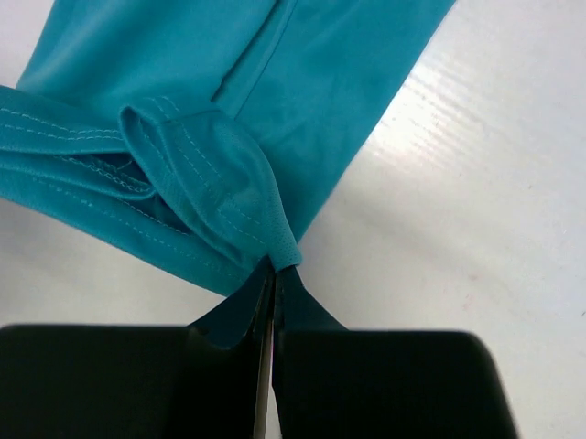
### I'm trying to figure out how much farther back the surface at 399,144 is than the surface at 279,273. Any idea?
Around 0.106m

### Which is nearer in depth, the surface at 336,124 or the surface at 14,289?
The surface at 336,124

### Quick one: depth of the surface at 526,58?
Around 0.206m

### How distant is the surface at 526,58 from the surface at 481,64?
Around 0.025m

### What distance separates the surface at 444,107 from the camera?
Around 0.217m

### How far is the surface at 399,144 away from the surface at 279,273?
Around 0.145m

### How far away does the surface at 481,64 sit from the point where this was shot?
Around 0.210m

